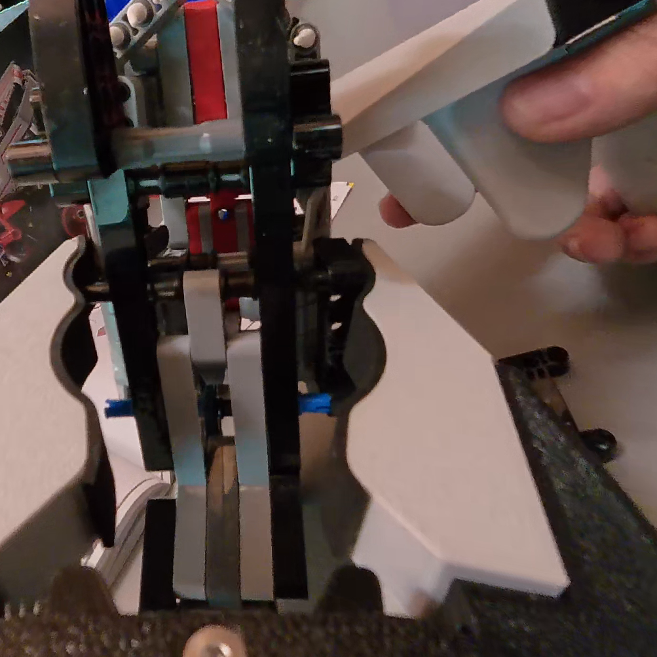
Prompt: Could you estimate how far point column 270, row 15 is from the camera?
Response: ~8.2 centimetres.

Prompt: Which is nearer in depth, the lego model at pixel column 188, row 147 or point column 368, row 576?
Response: Point column 368, row 576.

Prompt: Estimate the camera's range to point column 429, row 519.
Response: ~7.3 centimetres.

Prompt: Am I right that point column 397, row 469 is closer to the camera than point column 504, row 23, or not?
Response: Yep.

